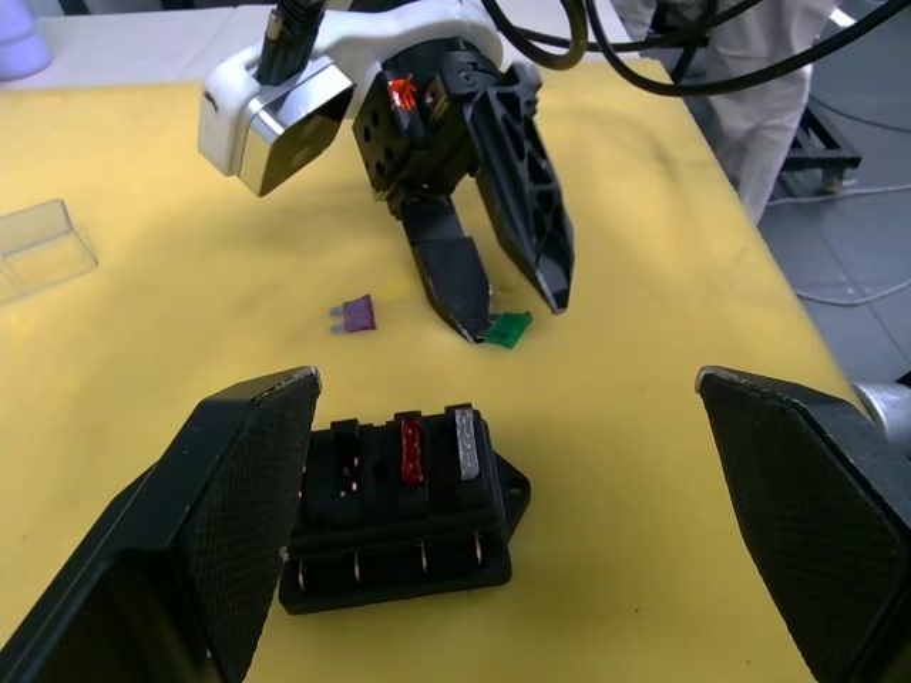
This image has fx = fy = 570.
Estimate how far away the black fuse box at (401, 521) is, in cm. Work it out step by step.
Real size ~ 4.6 cm
Edges: (387, 423), (412, 596)
Size in pixels = sqrt((412 - 387)**2 + (596 - 423)**2) = 175 px
Depth = focal length * real size / size in pixels = 570 * 4.6 / 175 = 15.0 cm
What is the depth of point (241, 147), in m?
0.186
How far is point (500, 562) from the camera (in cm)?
14.7
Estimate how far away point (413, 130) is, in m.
0.203
